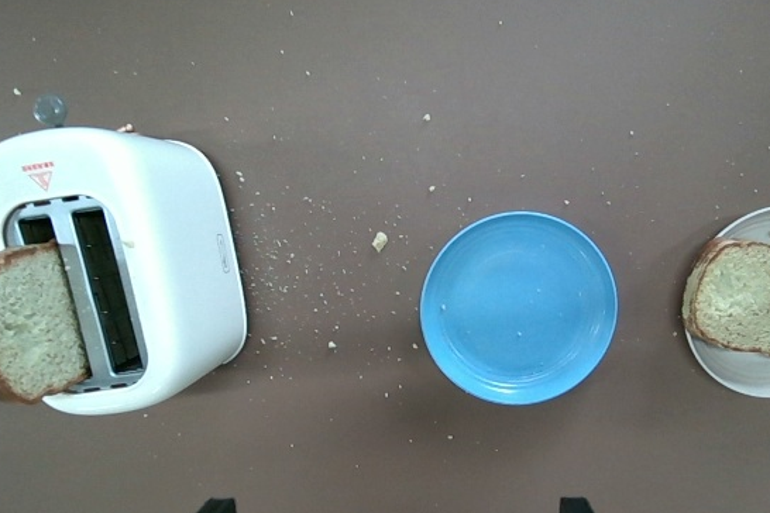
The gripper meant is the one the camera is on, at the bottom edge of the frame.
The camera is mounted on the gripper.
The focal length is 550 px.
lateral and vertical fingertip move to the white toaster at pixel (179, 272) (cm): 19.5 to the left, 6.3 up
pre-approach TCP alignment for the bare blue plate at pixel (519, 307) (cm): 9.7 to the right, 2.2 up
